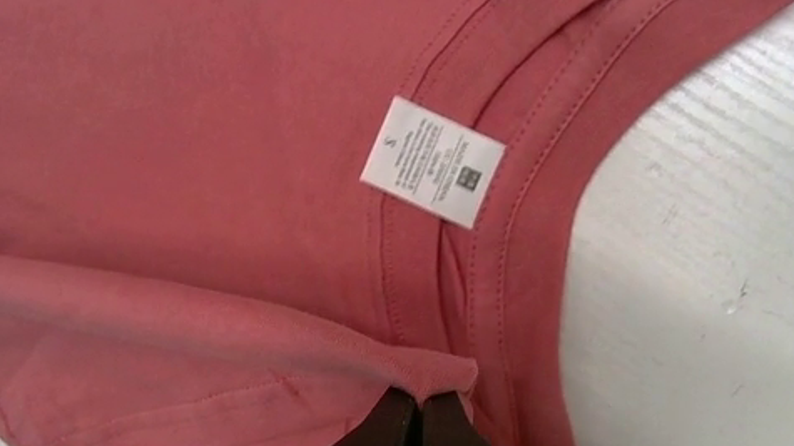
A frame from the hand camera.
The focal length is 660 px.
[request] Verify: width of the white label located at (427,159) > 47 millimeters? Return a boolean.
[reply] False
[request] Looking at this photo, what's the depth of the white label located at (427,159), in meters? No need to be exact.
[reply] Roughly 0.18 meters.
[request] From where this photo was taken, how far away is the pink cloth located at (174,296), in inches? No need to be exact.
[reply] About 8 inches from the camera.
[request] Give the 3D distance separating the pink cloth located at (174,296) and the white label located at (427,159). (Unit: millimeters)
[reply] Approximately 84 millimeters.
